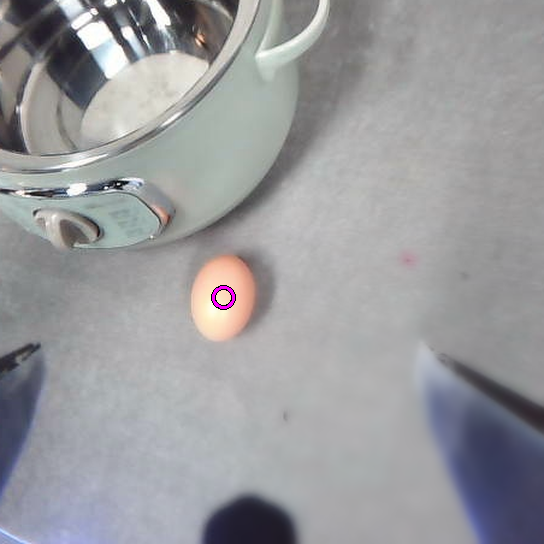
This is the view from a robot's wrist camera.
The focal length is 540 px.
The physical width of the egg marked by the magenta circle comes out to 0.043 m.
